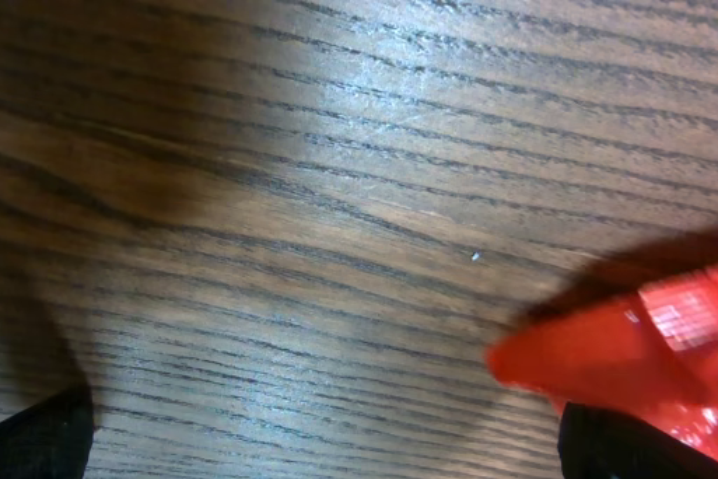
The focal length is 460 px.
Question: Which way and how far, horizontally and vertically, to line the fingers up with the slim red packet at (654, 356)?
Answer: right 7.8cm, up 0.6cm

Question: Determine the axial distance between the fingertips and the slim red packet at (654, 356).
Answer: around 1.2cm

